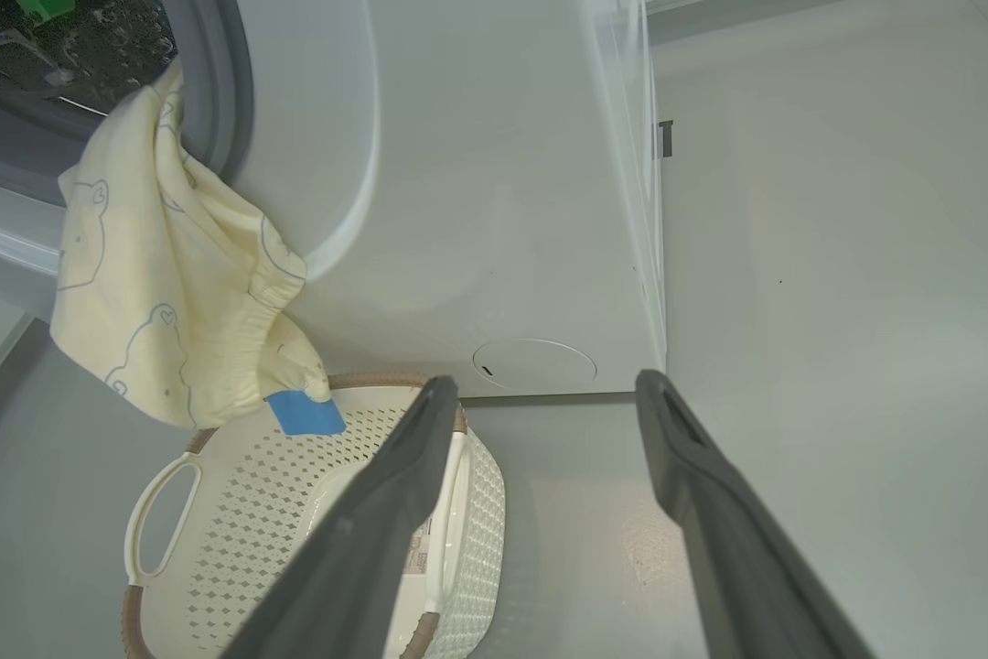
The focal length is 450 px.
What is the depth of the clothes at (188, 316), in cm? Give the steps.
Physical size ≈ 17.7 cm
Edges: (86, 147), (247, 413)
Size in the image = sqrt((247 - 86)^2 + (413 - 147)^2) = 311 px
Distance = focal length * physical size / size in the image = 450 * 17.7 / 311 = 25.6 cm
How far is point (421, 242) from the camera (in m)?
0.264
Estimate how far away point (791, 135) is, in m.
0.550
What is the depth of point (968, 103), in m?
0.492
